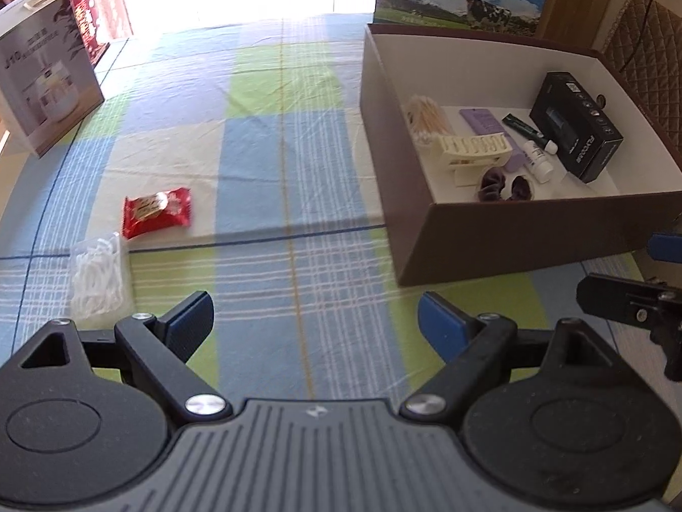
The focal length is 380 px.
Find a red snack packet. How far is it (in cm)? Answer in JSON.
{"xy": [159, 211], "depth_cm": 33.6}
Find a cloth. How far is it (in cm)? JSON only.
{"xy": [243, 115], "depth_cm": 45.7}
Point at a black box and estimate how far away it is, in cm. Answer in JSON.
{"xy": [566, 112], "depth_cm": 38.7}
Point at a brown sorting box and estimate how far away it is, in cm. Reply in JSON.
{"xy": [442, 236], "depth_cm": 25.5}
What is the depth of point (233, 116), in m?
0.457
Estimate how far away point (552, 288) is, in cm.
31.6
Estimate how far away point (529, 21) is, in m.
0.488
